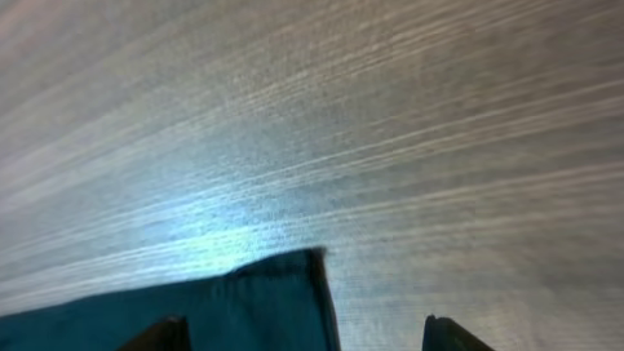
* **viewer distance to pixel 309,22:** 20.5 centimeters
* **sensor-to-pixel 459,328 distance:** 8.4 centimeters
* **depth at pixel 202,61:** 23.7 centimeters
